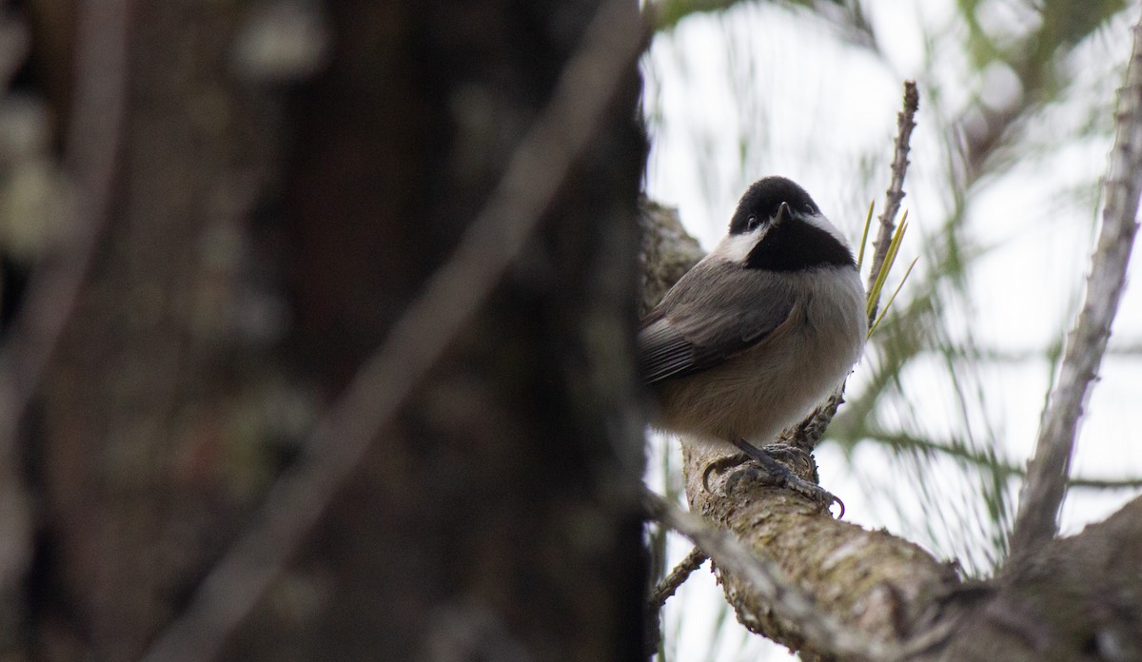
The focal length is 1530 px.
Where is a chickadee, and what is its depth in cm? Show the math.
Location: (758, 325)
Endpoints: (698, 441), (817, 206)
Apparent span = √((817 − 698)² + (441 − 206)²) = 263 px
Physical span ≈ 6.2 cm
Depth = focal length × physical span / apparent span = 1530 × 6.2 / 263 = 36.1 cm
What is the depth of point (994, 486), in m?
0.255
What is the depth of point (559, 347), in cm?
19.0
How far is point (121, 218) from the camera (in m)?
0.184
